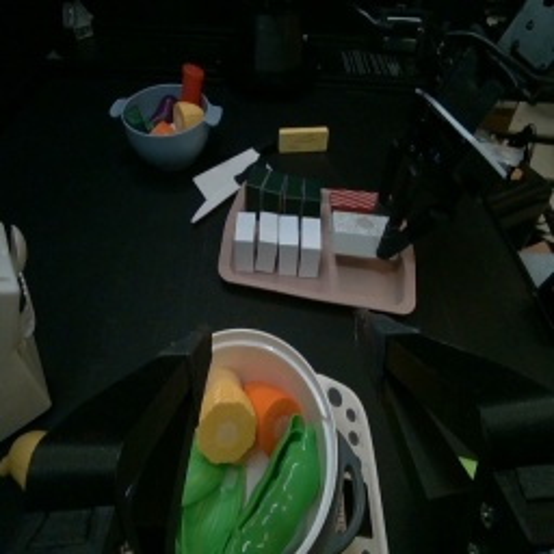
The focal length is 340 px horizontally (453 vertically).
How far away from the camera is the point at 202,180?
0.510m

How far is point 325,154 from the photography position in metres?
0.570

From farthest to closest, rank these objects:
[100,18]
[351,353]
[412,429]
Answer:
[100,18], [351,353], [412,429]

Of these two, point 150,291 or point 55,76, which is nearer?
point 150,291

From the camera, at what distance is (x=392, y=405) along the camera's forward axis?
3.80 inches

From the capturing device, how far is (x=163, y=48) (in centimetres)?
74.8

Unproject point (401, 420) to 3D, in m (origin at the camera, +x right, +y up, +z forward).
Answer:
(0.034, -0.029, 0.093)

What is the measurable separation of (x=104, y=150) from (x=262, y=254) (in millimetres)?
333

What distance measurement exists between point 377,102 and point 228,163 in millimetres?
338

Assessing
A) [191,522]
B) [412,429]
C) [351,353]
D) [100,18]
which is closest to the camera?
[412,429]

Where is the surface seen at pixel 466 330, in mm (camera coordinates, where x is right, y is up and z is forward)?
(218, -44, 390)

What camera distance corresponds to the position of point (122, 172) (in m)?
0.524

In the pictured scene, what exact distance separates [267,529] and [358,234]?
0.263m

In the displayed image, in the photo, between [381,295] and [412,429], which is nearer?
[412,429]

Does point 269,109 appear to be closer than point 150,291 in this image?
No

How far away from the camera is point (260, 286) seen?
15.85 inches

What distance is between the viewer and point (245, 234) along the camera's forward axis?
0.399 m

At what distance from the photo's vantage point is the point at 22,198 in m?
0.483

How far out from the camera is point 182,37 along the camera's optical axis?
0.777 metres

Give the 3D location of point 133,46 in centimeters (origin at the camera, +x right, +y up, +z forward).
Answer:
(-32.3, 39.0, 75.0)

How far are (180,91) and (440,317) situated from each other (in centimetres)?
45.9

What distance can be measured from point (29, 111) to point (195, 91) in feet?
1.095

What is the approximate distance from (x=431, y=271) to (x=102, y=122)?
571 mm
